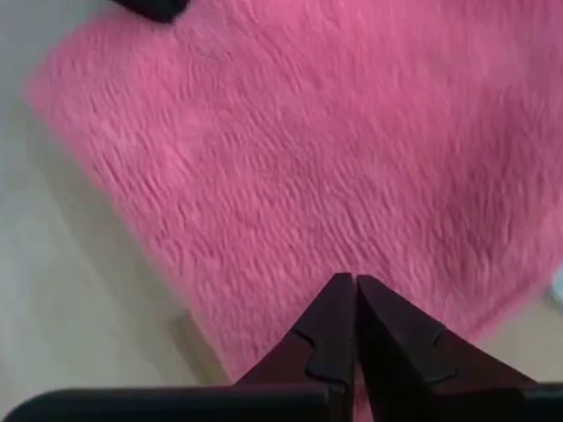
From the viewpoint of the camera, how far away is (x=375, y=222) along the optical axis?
113 mm

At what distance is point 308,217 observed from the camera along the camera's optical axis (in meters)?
0.116

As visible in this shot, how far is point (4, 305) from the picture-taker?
0.146 m

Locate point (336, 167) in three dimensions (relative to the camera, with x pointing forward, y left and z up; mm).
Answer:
(119, -15, 12)

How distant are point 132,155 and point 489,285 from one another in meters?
0.103

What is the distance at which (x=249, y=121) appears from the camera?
0.413 feet

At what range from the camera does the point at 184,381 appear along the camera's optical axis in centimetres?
13.1

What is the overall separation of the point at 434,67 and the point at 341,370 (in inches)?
3.82

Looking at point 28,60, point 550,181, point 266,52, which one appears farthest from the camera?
point 28,60

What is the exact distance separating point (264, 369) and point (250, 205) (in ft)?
0.207

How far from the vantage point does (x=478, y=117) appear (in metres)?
0.116

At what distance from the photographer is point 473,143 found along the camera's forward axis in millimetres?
115

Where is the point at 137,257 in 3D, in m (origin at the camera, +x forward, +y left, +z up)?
(0.141, 0.045, -0.015)

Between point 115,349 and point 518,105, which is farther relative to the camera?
point 115,349

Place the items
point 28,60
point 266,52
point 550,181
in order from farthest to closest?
point 28,60 > point 266,52 > point 550,181

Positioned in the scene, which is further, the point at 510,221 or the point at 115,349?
the point at 115,349

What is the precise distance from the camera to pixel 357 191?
4.58 inches

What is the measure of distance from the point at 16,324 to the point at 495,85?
16.3 cm

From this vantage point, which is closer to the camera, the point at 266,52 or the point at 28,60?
the point at 266,52

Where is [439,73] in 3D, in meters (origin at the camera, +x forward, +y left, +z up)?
(0.122, -0.046, 0.040)

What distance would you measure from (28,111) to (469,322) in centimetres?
15.9

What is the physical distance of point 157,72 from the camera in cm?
13.3

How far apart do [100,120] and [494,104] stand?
112mm
